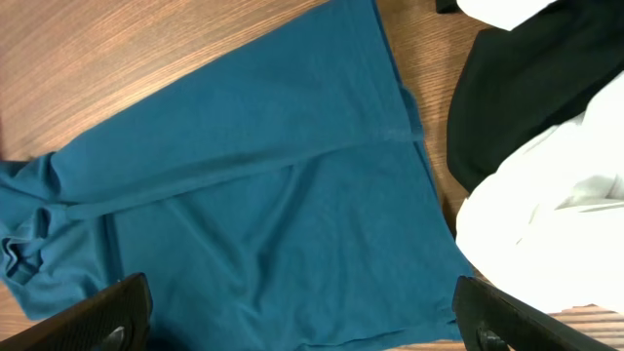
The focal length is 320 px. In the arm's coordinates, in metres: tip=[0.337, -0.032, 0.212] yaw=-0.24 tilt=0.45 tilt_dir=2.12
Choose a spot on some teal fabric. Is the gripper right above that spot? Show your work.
Teal fabric: at (246, 190)
Spot straight below the gripper: (384, 185)
Offset right in the picture ~ -0.154 m
Offset up in the picture ~ -0.014 m
Picture right, in the arm's axes = (cos(yaw), sin(yaw)) = (cos(-0.24), sin(-0.24)) = (0.971, -0.238)
Picture up, in the arm's axes = (-sin(yaw), cos(yaw)) = (0.238, 0.971)
Move = offset right * picture right + offset up * picture up = -0.154 * (0.971, -0.238) + (-0.014) * (0.238, 0.971) = (-0.153, 0.023) m
Target = tip + move = (0.337, -0.032) + (-0.153, 0.023) = (0.184, -0.009) m
Distance to move = sqrt((-0.153)**2 + 0.023**2) = 0.155 m
Lined up (within 0.02 m)? 0.155 >= 0.02, so no
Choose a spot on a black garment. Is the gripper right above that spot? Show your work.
Black garment: at (540, 66)
Spot straight below the gripper: (384, 185)
Offset right in the picture ~ 0.106 m
Offset up in the picture ~ 0.095 m
Picture right, in the arm's axes = (cos(yaw), sin(yaw)) = (cos(-0.24), sin(-0.24)) = (0.971, -0.238)
Picture up, in the arm's axes = (-sin(yaw), cos(yaw)) = (0.238, 0.971)
Move = offset right * picture right + offset up * picture up = 0.106 * (0.971, -0.238) + 0.095 * (0.238, 0.971) = (0.126, 0.067) m
Target = tip + move = (0.337, -0.032) + (0.126, 0.067) = (0.463, 0.035) m
Distance to move = sqrt(0.126**2 + 0.067**2) = 0.143 m
Lined up (within 0.02 m)? 0.143 >= 0.02, so no
